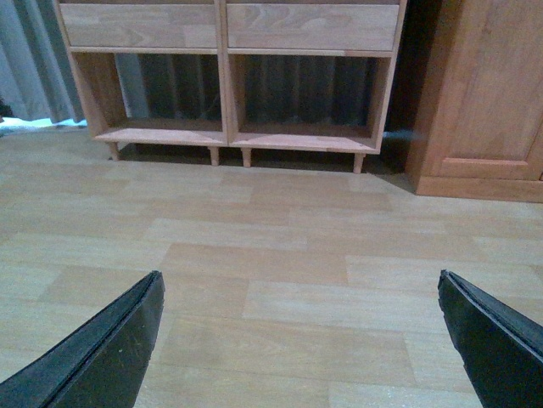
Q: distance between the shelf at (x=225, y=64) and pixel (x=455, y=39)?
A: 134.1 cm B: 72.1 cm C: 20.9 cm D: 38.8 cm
B
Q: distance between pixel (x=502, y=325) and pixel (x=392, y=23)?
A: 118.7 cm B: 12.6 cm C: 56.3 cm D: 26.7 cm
A
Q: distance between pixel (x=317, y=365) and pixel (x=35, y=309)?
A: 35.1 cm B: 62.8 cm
B
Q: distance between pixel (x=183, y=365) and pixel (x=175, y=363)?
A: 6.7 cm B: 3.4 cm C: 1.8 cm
C
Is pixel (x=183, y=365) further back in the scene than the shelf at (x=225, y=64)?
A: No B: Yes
A
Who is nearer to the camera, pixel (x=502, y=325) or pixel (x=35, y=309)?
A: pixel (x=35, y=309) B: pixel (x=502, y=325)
B
